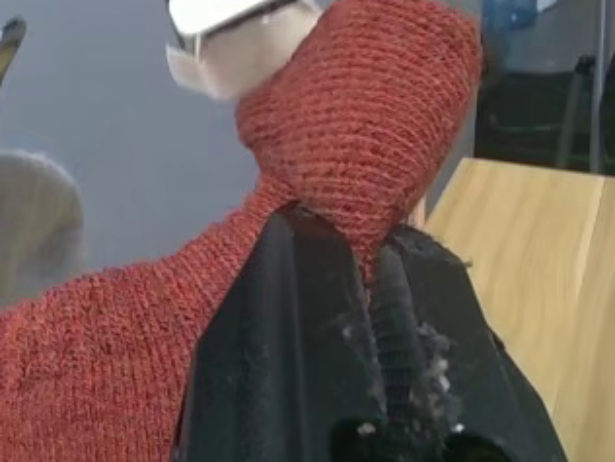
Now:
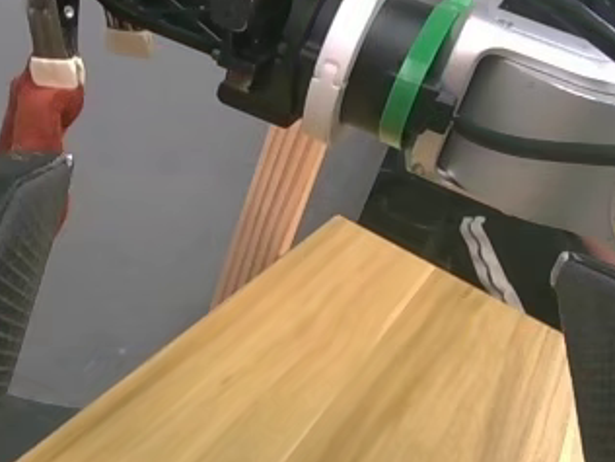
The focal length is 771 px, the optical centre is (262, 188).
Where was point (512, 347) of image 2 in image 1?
out of view
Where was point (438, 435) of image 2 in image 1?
out of view
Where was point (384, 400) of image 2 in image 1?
out of view
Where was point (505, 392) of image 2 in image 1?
out of view
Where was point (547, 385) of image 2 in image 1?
out of view
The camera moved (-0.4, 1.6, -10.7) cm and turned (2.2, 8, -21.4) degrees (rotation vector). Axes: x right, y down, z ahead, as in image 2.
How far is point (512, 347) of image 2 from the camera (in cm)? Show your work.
In image 1: out of view, so can't triangulate
Depth ≈ 53.4 cm
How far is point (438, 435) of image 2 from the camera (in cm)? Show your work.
In image 1: out of view, so can't triangulate
Depth ≈ 45.8 cm
